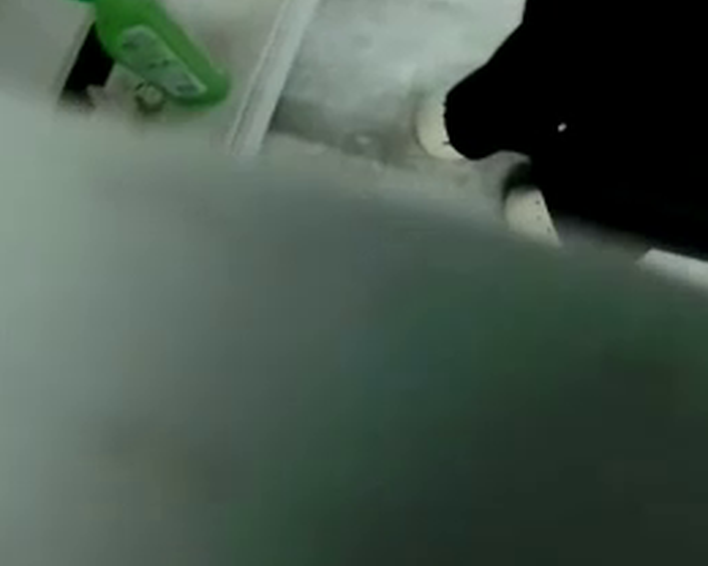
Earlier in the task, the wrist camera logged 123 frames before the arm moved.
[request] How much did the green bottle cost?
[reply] Can't tell from a photo.
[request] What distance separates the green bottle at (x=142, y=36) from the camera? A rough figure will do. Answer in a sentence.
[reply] The green bottle at (x=142, y=36) is at a depth of 342 mm.
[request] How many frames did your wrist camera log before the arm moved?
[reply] 123 frames
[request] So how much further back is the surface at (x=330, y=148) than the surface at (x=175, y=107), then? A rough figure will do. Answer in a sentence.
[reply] Measured from the camera, the surface at (x=330, y=148) sits behind the surface at (x=175, y=107) by 188 mm.
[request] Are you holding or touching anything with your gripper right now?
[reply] I can't tell, because a large blurry shape close to the camera hides much of the view.
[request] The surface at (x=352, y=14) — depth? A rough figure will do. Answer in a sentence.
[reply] The z-distance from the camera to the surface at (x=352, y=14) is 676 mm.
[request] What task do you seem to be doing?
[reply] Unclear from this blurry, blocked view.
